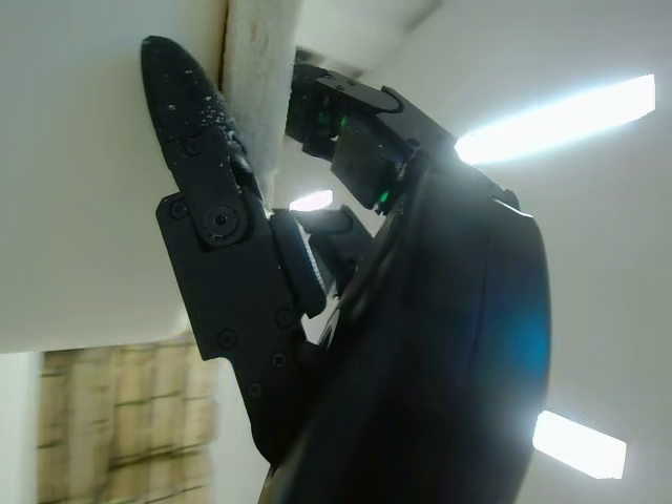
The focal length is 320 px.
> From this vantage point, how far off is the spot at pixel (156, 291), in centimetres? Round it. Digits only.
13
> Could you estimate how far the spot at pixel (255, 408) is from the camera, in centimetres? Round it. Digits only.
7
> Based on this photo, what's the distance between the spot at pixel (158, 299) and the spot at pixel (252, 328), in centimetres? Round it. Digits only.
8
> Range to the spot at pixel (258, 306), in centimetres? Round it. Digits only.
7
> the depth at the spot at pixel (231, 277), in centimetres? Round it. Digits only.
7
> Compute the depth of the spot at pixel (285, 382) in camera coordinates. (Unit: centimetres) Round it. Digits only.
7
